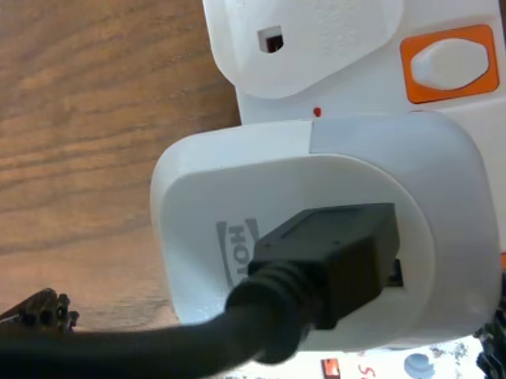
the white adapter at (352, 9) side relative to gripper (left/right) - right
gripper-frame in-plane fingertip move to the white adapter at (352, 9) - 2.3 cm to the right and 6.2 cm up
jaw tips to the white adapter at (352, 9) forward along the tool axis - 2.9 cm
